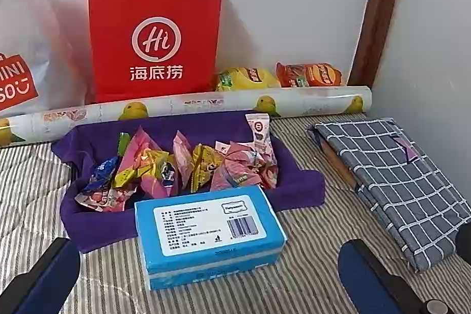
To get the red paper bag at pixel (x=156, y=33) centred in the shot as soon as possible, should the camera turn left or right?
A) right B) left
B
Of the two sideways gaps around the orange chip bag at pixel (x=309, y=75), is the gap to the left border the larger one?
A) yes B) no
A
